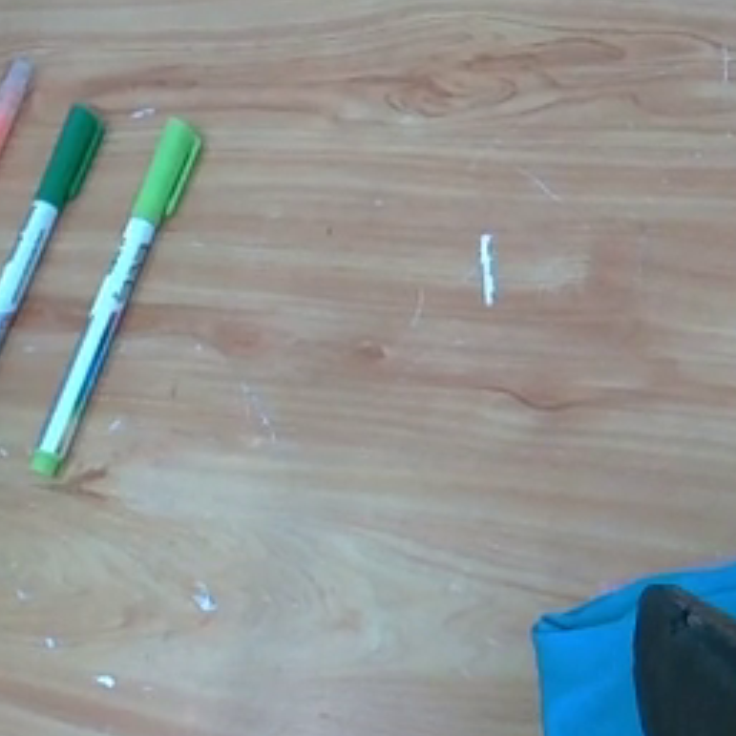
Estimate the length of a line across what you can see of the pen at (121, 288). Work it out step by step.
True size ~ 13.9 cm
Edge pixels: (47, 473), (188, 125)
Apparent size = sqrt((188 - 47)**2 + (473 - 125)**2) = 375 px
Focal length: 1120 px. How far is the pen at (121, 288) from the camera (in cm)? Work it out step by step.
Depth = focal length * true size / apparent size = 1120 * 13.9 / 375 = 41.5 cm
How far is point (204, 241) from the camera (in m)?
0.408
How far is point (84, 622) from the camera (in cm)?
38.0
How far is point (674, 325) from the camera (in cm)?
34.7
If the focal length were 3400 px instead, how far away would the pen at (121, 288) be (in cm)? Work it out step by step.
Depth = focal length * true size / apparent size = 3400 * 13.9 / 375 = 126.0 cm
